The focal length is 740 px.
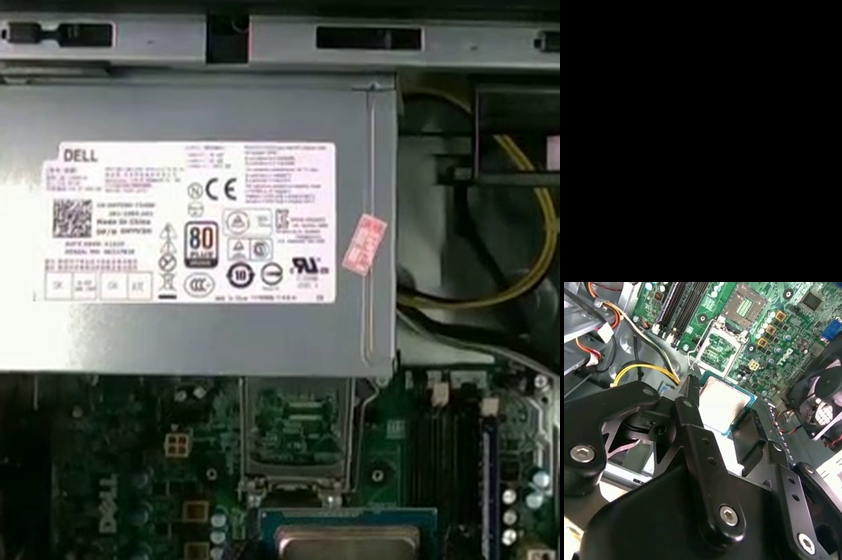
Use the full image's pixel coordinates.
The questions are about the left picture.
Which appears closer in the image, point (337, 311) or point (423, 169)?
point (337, 311)

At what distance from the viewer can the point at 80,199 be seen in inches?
7.72

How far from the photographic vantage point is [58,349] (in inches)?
7.68

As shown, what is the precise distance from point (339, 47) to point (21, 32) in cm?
8.0

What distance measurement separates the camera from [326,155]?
0.195 m

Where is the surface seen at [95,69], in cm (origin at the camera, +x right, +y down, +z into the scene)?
(-4.7, -5.4, 19.1)

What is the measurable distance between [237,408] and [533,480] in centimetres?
13.6

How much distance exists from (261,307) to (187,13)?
7.7 centimetres

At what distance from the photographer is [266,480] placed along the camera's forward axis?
328mm

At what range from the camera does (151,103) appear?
0.196 m

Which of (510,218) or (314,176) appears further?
(510,218)

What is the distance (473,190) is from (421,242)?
35 mm

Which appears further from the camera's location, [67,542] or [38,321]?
[67,542]

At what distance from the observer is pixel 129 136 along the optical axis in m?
0.196

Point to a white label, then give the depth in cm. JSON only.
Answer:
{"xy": [140, 225], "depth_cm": 19.6}

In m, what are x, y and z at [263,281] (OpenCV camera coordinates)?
(-0.004, 0.000, 0.195)

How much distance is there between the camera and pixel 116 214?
0.642 ft

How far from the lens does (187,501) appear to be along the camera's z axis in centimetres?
33.2
